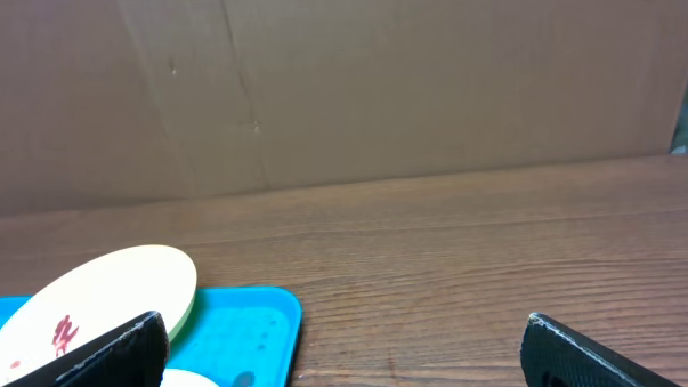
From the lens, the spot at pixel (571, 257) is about 0.389 m away.
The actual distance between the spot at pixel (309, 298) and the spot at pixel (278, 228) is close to 0.166 m.
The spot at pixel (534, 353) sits 0.089 m from the camera.
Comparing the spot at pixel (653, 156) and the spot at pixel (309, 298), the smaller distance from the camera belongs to the spot at pixel (309, 298).
